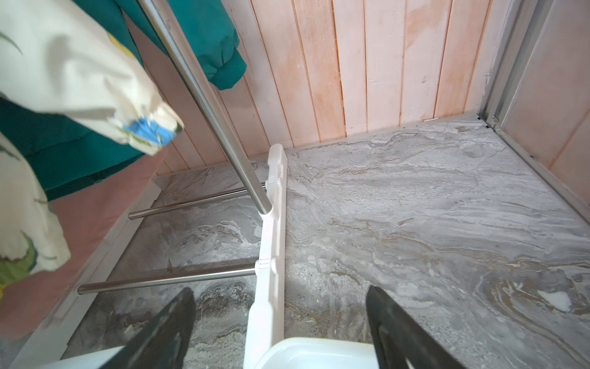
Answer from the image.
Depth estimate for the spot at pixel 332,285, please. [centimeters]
roughly 27.9cm

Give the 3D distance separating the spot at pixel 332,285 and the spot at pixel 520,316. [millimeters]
roughly 189mm

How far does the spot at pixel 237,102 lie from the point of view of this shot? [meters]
roughly 0.493m

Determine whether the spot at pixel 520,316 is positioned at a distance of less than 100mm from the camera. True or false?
false

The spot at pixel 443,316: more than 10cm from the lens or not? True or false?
true

